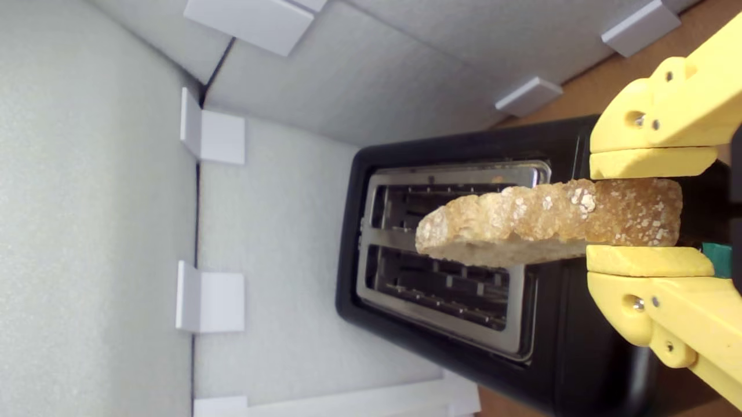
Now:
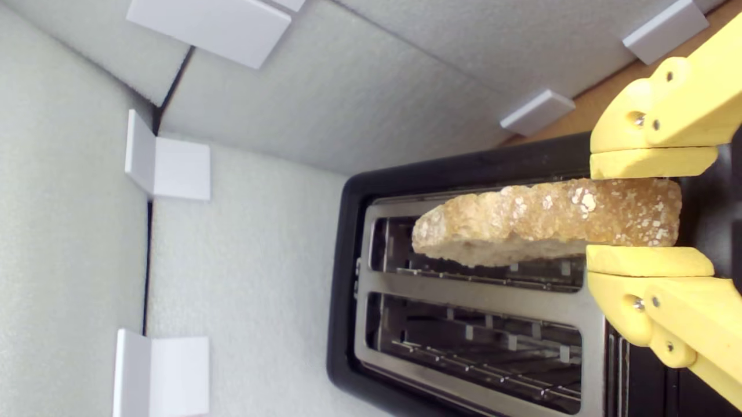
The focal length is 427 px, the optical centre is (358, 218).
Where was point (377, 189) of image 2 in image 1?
[380, 161]
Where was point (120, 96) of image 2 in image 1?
[175, 76]
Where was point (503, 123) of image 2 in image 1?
[497, 105]
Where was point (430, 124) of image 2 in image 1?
[433, 104]
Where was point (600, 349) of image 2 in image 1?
[525, 287]
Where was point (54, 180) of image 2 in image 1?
[130, 147]
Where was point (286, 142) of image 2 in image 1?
[308, 116]
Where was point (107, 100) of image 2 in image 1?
[165, 81]
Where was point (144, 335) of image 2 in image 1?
[195, 268]
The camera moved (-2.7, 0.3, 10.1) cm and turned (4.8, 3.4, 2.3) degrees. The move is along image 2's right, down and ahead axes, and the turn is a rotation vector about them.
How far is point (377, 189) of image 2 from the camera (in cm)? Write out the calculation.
In image 1: (380, 161)
Lens distortion: small
Without the rotation = (380, 161) rotated by (-4.8, -3.4, -2.3) degrees = (353, 197)
Disparity in x = 353 − 377 = -24 px
Pixels from centre = 353 − 358 = -5 px
Depth = (focal length × move right − pixels from centre × move ahead) / disparity = (427 × (-2.7) − (-5) × 10.1) / (-24) = (-1152.9 − (-50.5)) / (-24) = -1102.4 / (-24) = 45.9 cm
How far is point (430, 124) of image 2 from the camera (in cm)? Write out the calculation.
In image 1: (433, 104)
Lens distortion: small
Without the rotation = (433, 104) rotated by (-4.8, -3.4, -2.3) degrees = (402, 140)
Disparity in x = 402 − 430 = -28 px
Pixels from centre = 402 − 358 = 44 px
Depth = (focal length × move right − pixels from centre × move ahead) / disparity = (427 × (-2.7) − 44 × 10.1) / (-28) = (-1152.9 − 444.4) / (-28) = -1597.3 / (-28) = 57.0 cm
